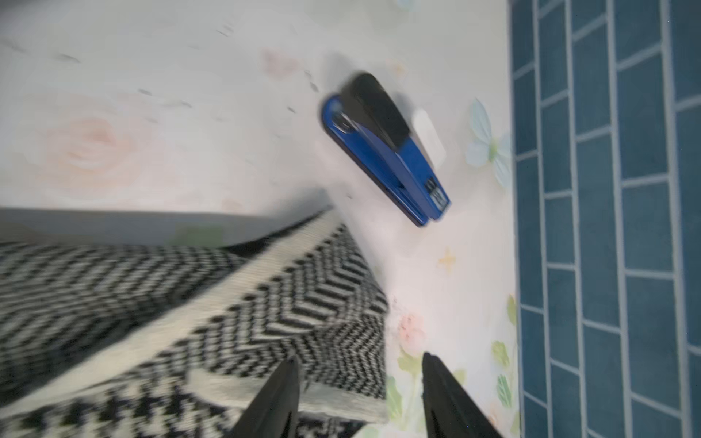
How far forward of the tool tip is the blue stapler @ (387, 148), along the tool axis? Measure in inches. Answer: about 6.0in
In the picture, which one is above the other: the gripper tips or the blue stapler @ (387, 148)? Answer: the blue stapler @ (387, 148)
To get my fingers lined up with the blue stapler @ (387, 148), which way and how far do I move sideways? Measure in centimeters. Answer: right by 2.8cm
